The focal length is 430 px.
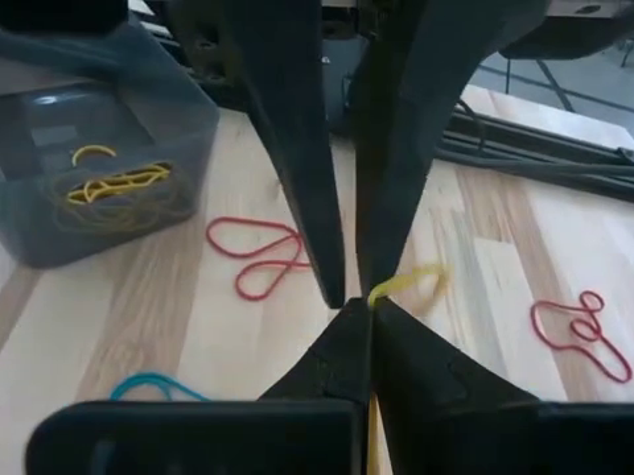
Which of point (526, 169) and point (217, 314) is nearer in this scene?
point (217, 314)

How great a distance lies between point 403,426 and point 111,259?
9.98 inches

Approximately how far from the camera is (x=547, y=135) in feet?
1.641

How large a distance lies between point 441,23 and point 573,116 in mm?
621

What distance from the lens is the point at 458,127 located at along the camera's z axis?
471 millimetres

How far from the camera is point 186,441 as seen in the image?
3.6cm

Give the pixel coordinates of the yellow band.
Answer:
(377, 293)

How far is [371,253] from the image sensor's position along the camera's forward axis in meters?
0.107

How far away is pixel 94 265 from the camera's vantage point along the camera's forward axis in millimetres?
273

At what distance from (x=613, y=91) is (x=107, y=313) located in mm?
3867

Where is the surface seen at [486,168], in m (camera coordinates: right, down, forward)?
(0.182, -0.074, 0.451)

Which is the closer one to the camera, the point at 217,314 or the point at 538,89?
the point at 217,314

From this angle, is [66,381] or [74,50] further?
[74,50]

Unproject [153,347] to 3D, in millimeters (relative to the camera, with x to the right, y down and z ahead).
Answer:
(-94, 64, 249)

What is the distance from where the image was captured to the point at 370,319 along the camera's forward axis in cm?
9.0

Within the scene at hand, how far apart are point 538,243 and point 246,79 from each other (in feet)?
1.241

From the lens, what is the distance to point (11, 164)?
307mm

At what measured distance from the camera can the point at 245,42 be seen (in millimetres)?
85
